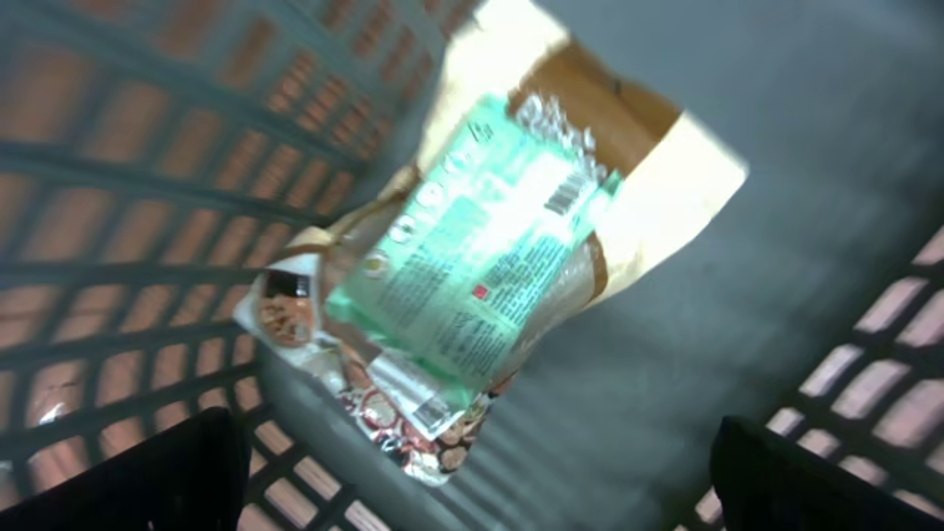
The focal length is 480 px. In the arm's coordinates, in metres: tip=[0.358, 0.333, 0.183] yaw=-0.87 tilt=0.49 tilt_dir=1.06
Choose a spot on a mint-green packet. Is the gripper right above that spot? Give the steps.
Mint-green packet: at (440, 294)
Going straight down, the gripper lands at: (520, 344)
Offset right in the picture ≈ -0.032 m
Offset up in the picture ≈ 0.022 m
Picture right, in the arm's axes = (cos(yaw), sin(yaw)) = (cos(-0.87), sin(-0.87)) = (0.645, -0.764)
Picture up, in the arm's axes = (-sin(yaw), cos(yaw)) = (0.764, 0.645)
Move = offset right × picture right + offset up × picture up = -0.032 × (0.645, -0.764) + 0.022 × (0.764, 0.645) = (-0.004, 0.039) m
Target = tip + move = (0.358, 0.333) + (-0.004, 0.039) = (0.354, 0.372) m
Distance to move = √((-0.004)² + 0.039²) = 0.039 m
Lined up (within 0.02 m)? 0.039 ≥ 0.02, so no
